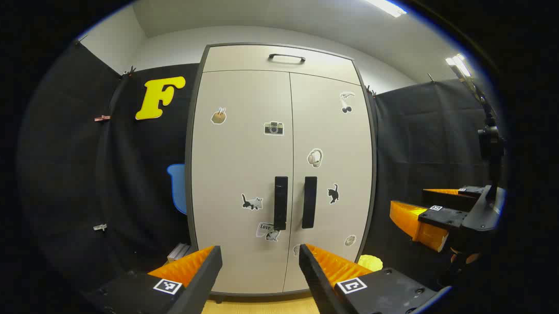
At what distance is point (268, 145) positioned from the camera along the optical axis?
0.401 m

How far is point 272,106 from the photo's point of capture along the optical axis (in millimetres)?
414

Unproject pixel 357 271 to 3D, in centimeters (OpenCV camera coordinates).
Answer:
(6.0, 8.8, 8.0)

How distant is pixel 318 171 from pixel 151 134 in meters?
0.835

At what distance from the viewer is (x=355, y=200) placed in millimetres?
433

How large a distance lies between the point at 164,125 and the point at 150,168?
0.904ft

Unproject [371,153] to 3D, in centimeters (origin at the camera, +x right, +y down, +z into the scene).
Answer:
(28.5, -1.8, 45.3)

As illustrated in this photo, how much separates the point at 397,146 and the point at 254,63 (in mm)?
1038

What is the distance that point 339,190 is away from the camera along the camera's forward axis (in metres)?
0.425

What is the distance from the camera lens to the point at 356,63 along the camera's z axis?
0.500 metres

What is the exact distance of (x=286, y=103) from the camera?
42.2 centimetres

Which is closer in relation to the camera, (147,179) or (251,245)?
(251,245)

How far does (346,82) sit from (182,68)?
905 millimetres

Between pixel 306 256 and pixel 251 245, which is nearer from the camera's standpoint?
pixel 306 256

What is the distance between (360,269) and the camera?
81 mm

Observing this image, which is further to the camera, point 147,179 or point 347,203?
point 147,179

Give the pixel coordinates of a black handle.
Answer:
(286, 56)

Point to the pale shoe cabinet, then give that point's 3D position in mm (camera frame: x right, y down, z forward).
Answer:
(280, 137), at (4, -56, 409)

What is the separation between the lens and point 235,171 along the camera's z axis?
1.251 ft
